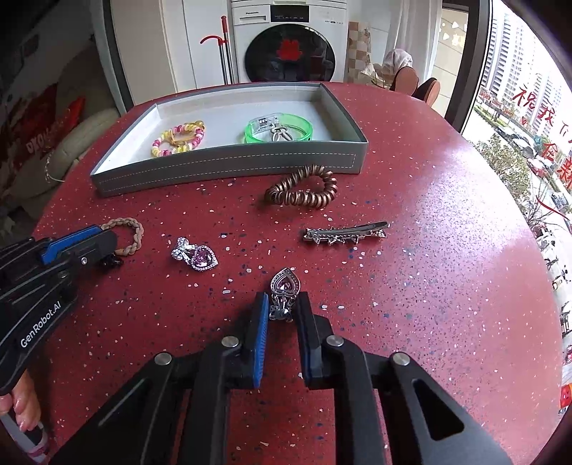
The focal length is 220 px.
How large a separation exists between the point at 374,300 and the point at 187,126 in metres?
0.29

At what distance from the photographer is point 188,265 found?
0.15 meters

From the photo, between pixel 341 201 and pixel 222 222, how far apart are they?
0.10 m

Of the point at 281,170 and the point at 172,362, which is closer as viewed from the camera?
the point at 172,362

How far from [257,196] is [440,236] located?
0.17m

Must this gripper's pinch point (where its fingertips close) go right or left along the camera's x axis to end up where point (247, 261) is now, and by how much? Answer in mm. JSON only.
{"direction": "left", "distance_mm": 23}

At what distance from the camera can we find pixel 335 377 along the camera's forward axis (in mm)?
65

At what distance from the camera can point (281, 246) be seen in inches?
6.15

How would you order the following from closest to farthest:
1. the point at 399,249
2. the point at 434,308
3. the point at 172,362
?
the point at 172,362 < the point at 434,308 < the point at 399,249

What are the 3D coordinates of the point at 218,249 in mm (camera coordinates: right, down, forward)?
(-44, 4, 156)

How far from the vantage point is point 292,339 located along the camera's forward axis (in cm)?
12.0

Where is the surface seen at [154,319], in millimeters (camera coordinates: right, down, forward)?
(-85, 51, 126)

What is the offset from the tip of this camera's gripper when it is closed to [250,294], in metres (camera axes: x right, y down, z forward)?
(-0.020, -0.004, 0.007)

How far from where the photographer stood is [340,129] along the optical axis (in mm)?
232

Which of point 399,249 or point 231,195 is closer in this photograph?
point 399,249

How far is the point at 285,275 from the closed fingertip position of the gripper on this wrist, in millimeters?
19

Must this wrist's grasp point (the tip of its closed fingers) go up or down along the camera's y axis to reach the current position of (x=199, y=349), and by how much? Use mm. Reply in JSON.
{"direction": "down", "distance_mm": 27}

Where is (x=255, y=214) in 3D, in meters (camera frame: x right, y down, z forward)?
(-0.020, -0.024, 0.174)

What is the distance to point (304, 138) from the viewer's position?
205 millimetres

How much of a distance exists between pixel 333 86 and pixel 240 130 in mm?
289

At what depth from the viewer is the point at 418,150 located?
0.24 metres

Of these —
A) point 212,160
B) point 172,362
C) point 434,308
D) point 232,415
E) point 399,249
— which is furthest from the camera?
point 212,160

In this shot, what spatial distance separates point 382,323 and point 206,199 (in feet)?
0.56

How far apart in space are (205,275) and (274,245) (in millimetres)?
53

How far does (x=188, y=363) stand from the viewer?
6.9 cm

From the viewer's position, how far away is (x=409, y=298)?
130mm

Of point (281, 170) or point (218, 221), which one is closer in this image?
point (218, 221)
